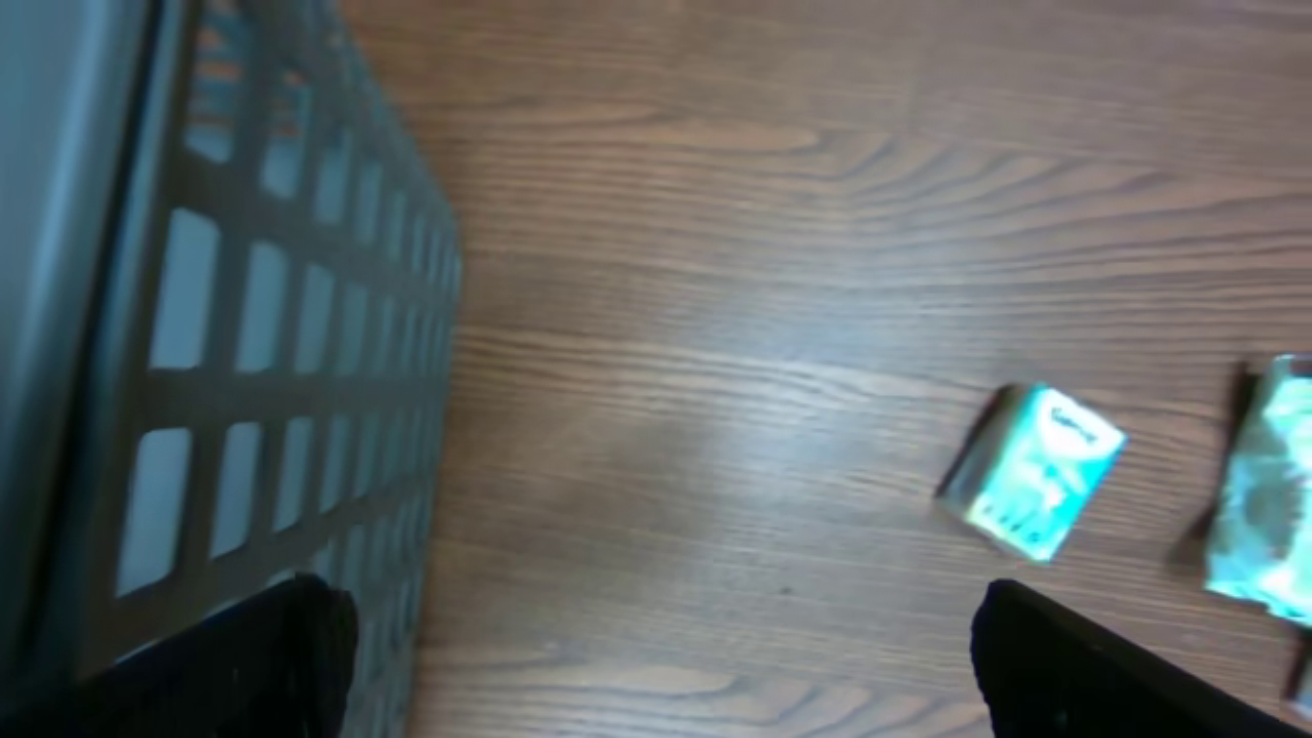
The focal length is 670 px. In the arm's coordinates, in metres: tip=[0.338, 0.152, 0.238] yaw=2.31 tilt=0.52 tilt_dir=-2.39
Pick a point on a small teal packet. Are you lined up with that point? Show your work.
Small teal packet: pixel (1036, 472)
Where the gripper would land: (659, 465)
Gap right in the picture ≈ 0.176 m
Gap up in the picture ≈ 0.000 m
Picture right, in the arm's axes = (cos(yaw), sin(yaw)) = (cos(2.31), sin(2.31)) = (-0.674, 0.739)
Picture up, in the arm's axes = (-sin(yaw), cos(yaw)) = (-0.739, -0.674)
Move = gap right · picture right + gap up · picture up = 0.176 · (-0.674, 0.739) + 0.000 · (-0.739, -0.674) = (-0.119, 0.130) m
Target = tip + move = (0.338, 0.152) + (-0.119, 0.130) = (0.219, 0.282) m
Length of the move = √((-0.119)² + 0.130²) = 0.176 m
Lined up (within 0.02 m)? 0.176 ≥ 0.02, so no
